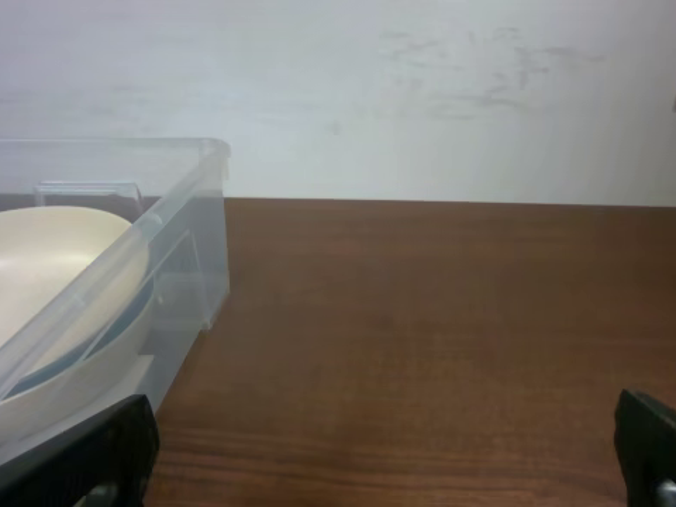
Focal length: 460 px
How far should the hand move laterally to line up with the white bowl at pixel [7, 255]? Answer in centimetres. Don't use digits.
Answer: thirty centimetres left
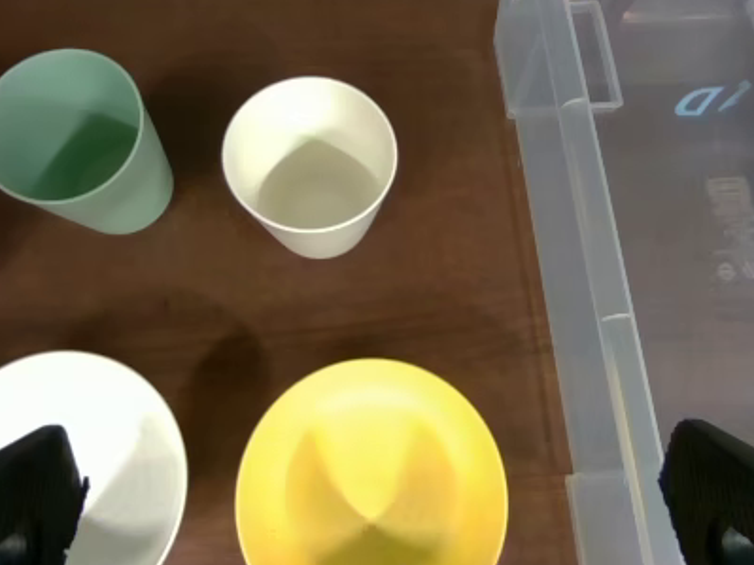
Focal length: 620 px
How far should the hand move laterally to line up with the white bowl at pixel [76, 390]? Answer in centimetres. Don't use digits.
Answer: fifteen centimetres left
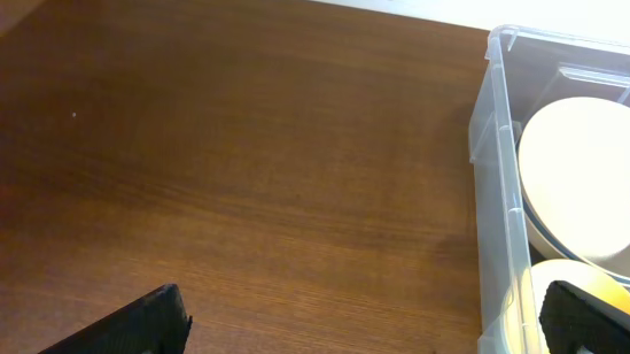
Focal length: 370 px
How far should the hand move laterally to line up with the white bowl at pixel [621, 200]? Answer in centimetres. Don't use digits.
Answer: twenty-nine centimetres right
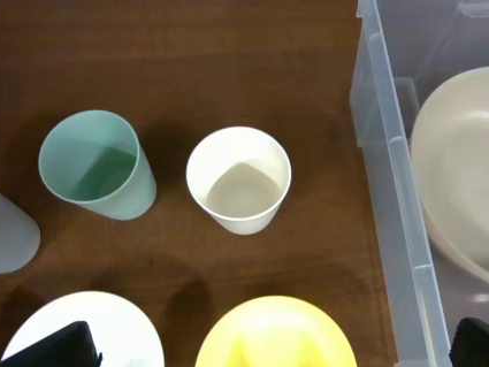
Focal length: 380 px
How far should the hand move laterally to line up with the green cup? Answer in centimetres. Don't use digits.
Answer: seventeen centimetres left
